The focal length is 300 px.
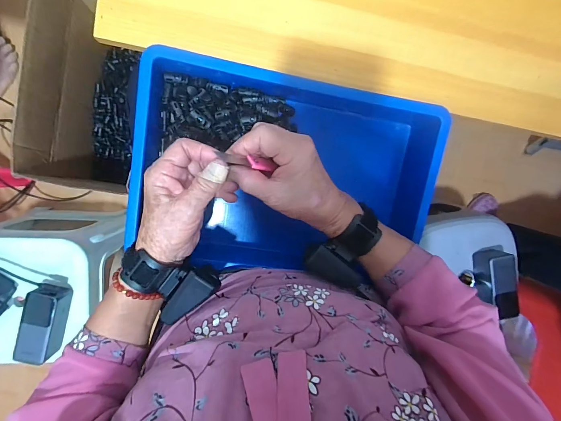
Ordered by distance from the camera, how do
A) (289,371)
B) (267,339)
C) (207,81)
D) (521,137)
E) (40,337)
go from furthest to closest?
1. (521,137)
2. (40,337)
3. (207,81)
4. (267,339)
5. (289,371)

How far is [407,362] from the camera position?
267mm

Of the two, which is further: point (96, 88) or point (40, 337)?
point (96, 88)

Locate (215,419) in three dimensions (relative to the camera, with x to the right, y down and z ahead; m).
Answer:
(-0.048, 0.153, 0.216)

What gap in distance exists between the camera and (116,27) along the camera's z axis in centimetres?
32.6

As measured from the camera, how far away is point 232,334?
0.278 m

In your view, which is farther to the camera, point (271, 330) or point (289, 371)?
point (271, 330)

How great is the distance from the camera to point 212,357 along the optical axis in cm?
25.5

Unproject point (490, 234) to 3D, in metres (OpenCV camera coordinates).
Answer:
(0.445, 0.051, 0.626)

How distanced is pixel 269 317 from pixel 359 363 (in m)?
0.092

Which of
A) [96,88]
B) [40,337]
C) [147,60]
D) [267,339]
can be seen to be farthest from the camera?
[96,88]

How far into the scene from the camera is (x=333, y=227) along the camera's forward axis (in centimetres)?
31.9

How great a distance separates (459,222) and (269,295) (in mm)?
485

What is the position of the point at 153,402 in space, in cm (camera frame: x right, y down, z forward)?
(-10.3, 15.6, 24.0)

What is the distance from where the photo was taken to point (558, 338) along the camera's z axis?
28.08 inches

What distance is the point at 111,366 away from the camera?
292 mm

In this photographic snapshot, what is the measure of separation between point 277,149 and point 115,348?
10.09 inches

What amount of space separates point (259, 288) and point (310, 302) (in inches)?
2.42

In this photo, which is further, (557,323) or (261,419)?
(557,323)

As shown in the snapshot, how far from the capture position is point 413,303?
0.317 m

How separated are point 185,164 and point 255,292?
0.511ft

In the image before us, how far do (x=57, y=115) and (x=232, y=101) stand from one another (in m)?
0.457

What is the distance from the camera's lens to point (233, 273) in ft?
1.163
